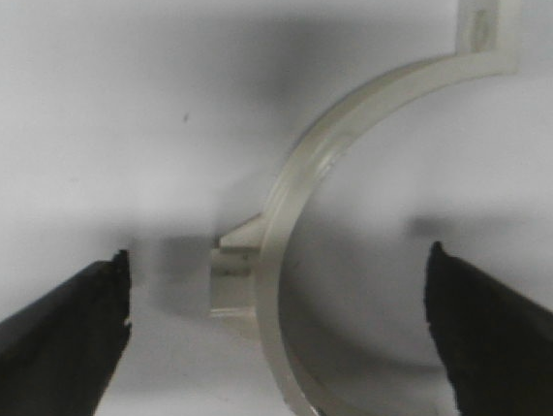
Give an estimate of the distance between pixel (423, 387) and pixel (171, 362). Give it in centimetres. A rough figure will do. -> about 8 cm
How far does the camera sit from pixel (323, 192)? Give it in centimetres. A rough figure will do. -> about 13 cm
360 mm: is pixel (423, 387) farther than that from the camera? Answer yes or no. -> no
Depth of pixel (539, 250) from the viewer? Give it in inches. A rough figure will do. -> about 6 in
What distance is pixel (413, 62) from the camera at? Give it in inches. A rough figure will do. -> about 5 in
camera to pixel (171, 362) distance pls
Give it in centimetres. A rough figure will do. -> about 14 cm
